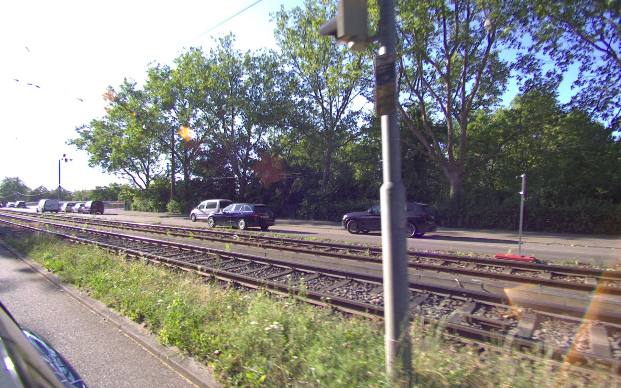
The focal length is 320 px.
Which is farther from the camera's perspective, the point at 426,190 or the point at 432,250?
the point at 426,190

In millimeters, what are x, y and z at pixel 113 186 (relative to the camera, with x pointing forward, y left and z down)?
(72166, 42999, -1466)

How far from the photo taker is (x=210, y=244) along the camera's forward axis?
11337 millimetres

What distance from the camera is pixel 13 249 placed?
32.0 ft

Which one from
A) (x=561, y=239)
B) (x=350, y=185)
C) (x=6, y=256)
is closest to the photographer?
(x=6, y=256)

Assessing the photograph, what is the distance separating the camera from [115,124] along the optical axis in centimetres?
4354

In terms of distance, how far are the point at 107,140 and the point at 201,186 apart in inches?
550

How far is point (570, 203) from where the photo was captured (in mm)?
16290

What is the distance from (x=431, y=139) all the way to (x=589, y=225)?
10.0 m

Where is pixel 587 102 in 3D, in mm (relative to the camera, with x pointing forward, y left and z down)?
(19513, -17025, -5284)

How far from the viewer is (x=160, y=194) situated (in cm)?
4535

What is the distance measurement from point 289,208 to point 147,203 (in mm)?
27803

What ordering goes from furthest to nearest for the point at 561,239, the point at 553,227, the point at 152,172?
the point at 152,172
the point at 553,227
the point at 561,239

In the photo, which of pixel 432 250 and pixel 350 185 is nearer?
pixel 432 250

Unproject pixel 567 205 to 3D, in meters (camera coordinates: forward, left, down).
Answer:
(16.60, -13.44, 0.65)

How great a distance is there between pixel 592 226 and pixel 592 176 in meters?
2.62

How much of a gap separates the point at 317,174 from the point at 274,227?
1378cm

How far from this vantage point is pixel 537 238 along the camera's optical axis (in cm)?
1468

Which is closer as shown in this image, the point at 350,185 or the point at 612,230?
the point at 612,230

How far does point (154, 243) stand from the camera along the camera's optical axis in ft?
35.6

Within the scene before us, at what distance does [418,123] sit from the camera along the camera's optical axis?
81.7 ft

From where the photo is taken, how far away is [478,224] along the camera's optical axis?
60.0 ft

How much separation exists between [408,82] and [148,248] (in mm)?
10802
